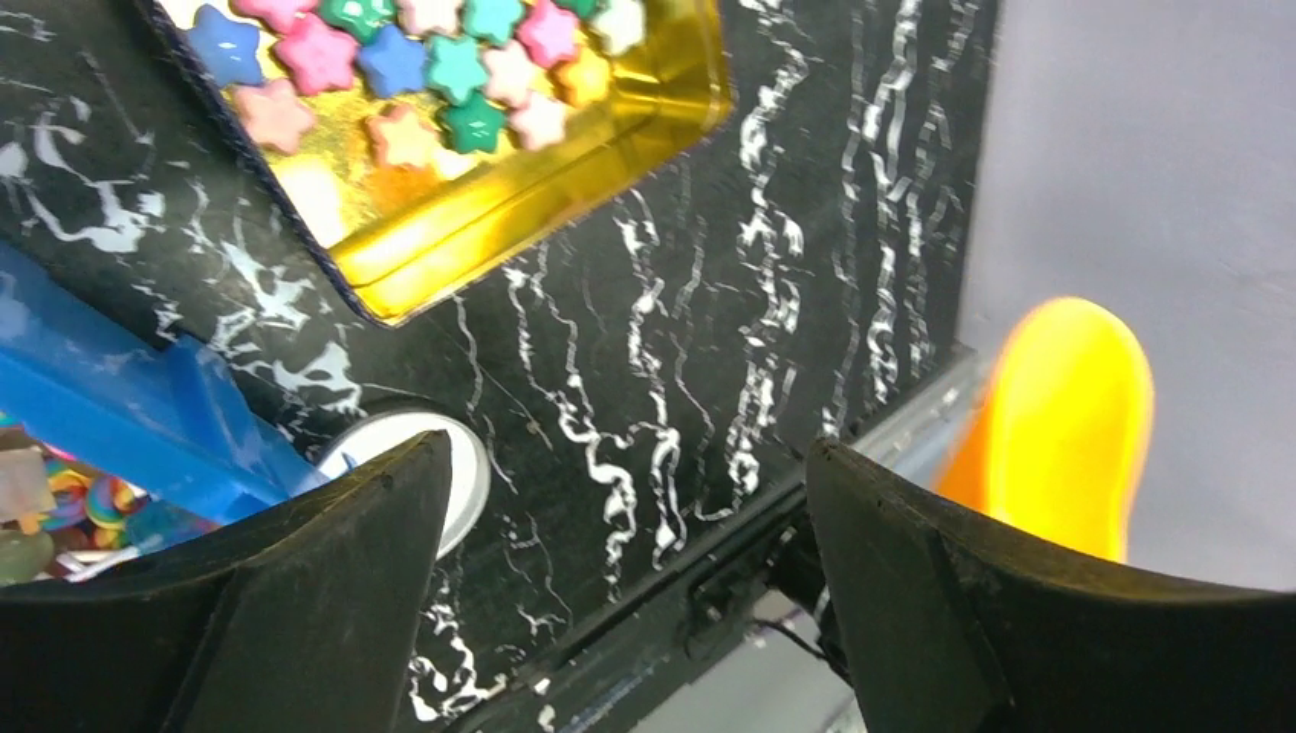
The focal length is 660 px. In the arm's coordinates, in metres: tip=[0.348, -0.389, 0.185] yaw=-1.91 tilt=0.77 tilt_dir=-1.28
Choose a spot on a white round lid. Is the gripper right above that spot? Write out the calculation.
White round lid: at (366, 435)
Going straight down, the gripper lands at: (415, 302)
Error right in the image: about -0.018 m
Error up in the image: about -0.067 m
Image right, in the arm's axes = (cos(yaw), sin(yaw)) = (cos(-1.91), sin(-1.91)) = (-0.333, -0.943)
Image up, in the arm's axes = (-sin(yaw), cos(yaw)) = (0.943, -0.333)
Move = error right * image right + error up * image up = -0.018 * (-0.333, -0.943) + (-0.067) * (0.943, -0.333) = (-0.057, 0.039) m
Goal = tip + move = (0.348, -0.389) + (-0.057, 0.039) = (0.291, -0.350) m
Distance to move = sqrt((-0.057)^2 + 0.039^2) = 0.069 m
Lined up (within 0.02 m)? 0.069 >= 0.02, so no
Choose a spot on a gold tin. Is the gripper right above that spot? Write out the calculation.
Gold tin: at (416, 229)
Going straight down, the gripper lands at: (415, 302)
Error right in the image: about 0.015 m
Error up in the image: about 0.018 m
Image right, in the arm's axes = (cos(yaw), sin(yaw)) = (cos(-1.91), sin(-1.91)) = (-0.333, -0.943)
Image up, in the arm's axes = (-sin(yaw), cos(yaw)) = (0.943, -0.333)
Move = error right * image right + error up * image up = 0.015 * (-0.333, -0.943) + 0.018 * (0.943, -0.333) = (0.012, -0.020) m
Goal = tip + move = (0.348, -0.389) + (0.012, -0.020) = (0.360, -0.409) m
Distance to move = sqrt(0.012^2 + (-0.020)^2) = 0.023 m
Lined up (within 0.02 m)? 0.023 >= 0.02, so no
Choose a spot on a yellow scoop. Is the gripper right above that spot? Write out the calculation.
Yellow scoop: at (1046, 464)
Going straight down, the gripper lands at: (415, 302)
Error right in the image: about 0.081 m
Error up in the image: about -0.006 m
Image right, in the arm's axes = (cos(yaw), sin(yaw)) = (cos(-1.91), sin(-1.91)) = (-0.333, -0.943)
Image up, in the arm's axes = (-sin(yaw), cos(yaw)) = (0.943, -0.333)
Move = error right * image right + error up * image up = 0.081 * (-0.333, -0.943) + (-0.006) * (0.943, -0.333) = (-0.033, -0.074) m
Goal = tip + move = (0.348, -0.389) + (-0.033, -0.074) = (0.315, -0.463) m
Distance to move = sqrt((-0.033)^2 + (-0.074)^2) = 0.081 m
Lined up (within 0.02 m)? 0.081 >= 0.02, so no
